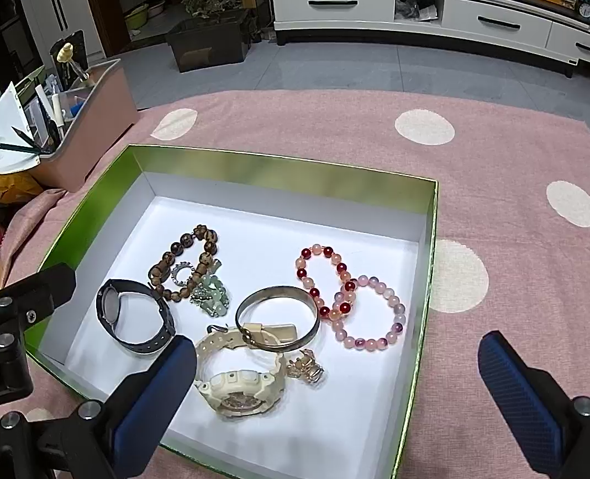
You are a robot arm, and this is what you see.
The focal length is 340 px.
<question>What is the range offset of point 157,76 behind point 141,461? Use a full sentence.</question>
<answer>The front-to-back separation from point 141,461 back to point 157,76 is 61.0 in.</answer>
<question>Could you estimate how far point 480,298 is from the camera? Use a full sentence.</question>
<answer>The scene depth at point 480,298 is 9.2 in.</answer>
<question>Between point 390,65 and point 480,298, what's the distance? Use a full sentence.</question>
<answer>A string stretched from point 390,65 to point 480,298 would measure 56.5 in.</answer>
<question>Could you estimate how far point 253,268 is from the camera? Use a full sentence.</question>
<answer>Seen from the camera, point 253,268 lies at a depth of 10.9 in.</answer>
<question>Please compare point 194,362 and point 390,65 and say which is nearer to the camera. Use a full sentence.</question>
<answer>Between point 194,362 and point 390,65, the one that comes first in depth is point 194,362.</answer>
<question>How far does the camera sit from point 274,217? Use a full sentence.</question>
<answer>Looking through the camera, point 274,217 is about 12.0 in away.</answer>
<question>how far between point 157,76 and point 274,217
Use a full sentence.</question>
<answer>Taking depth into account, point 157,76 and point 274,217 are 68.9 in apart.</answer>
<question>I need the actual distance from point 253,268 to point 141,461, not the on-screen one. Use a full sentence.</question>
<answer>Measured point to point, point 253,268 and point 141,461 are 8.3 in apart.</answer>
